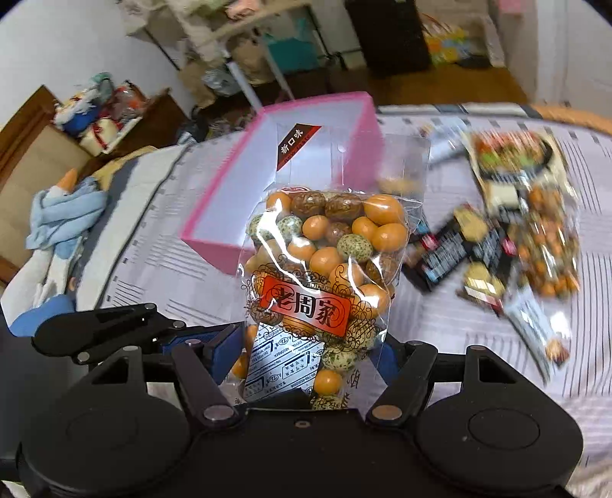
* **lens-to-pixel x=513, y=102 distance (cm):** 89.0
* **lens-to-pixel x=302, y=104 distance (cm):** 41.6
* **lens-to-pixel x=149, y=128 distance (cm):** 106.4
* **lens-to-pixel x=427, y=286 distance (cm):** 29.4
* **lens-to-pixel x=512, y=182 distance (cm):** 27.5
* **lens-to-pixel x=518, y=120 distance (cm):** 34.2
